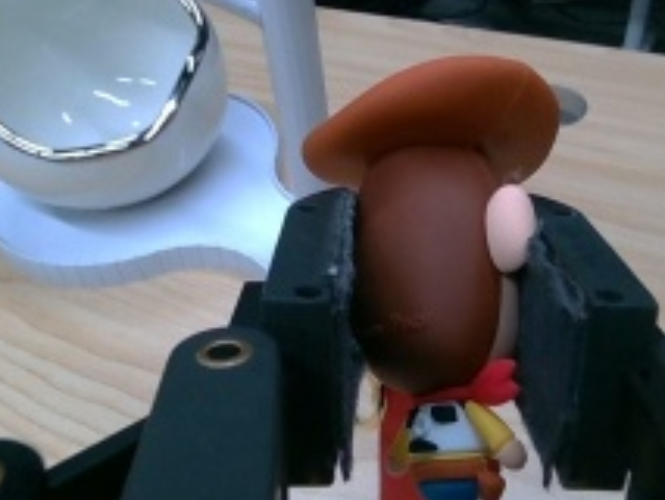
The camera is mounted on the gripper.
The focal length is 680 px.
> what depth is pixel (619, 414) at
Pixel (619, 414) sits about 0.075 m away.
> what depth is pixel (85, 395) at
Pixel (85, 395) sits about 0.298 m away.
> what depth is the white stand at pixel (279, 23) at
The white stand at pixel (279, 23) sits about 0.218 m away.
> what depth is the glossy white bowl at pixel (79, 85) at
The glossy white bowl at pixel (79, 85) sits about 0.391 m away.
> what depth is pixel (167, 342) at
Pixel (167, 342) sits about 0.313 m away.
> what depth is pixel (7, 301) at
Pixel (7, 301) sits about 0.348 m away.
